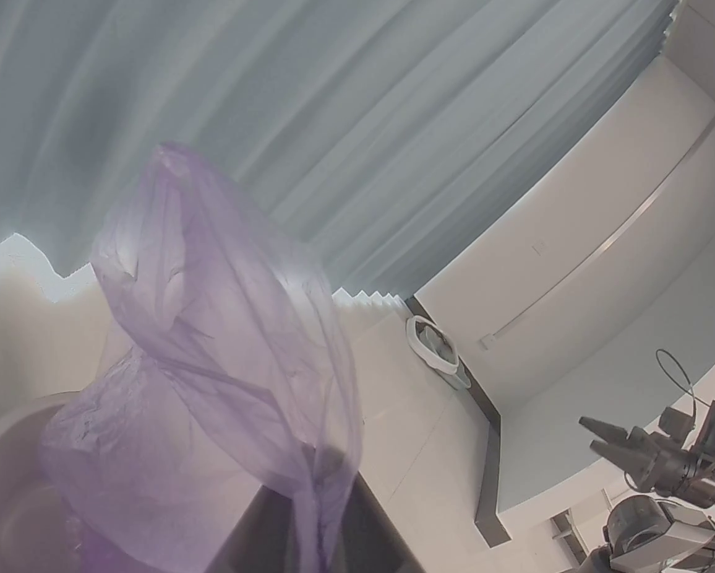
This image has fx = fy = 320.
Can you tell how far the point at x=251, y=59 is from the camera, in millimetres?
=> Around 431mm.
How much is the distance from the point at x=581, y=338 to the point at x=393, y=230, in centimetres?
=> Roughly 147.2cm in a straight line.
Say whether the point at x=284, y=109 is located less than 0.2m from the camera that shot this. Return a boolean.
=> False
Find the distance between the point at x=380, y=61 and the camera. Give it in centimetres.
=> Estimated at 56.1cm.
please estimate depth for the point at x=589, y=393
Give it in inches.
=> It's roughly 54.3in from the lens.
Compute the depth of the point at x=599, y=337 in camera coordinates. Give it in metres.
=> 1.716m or so.
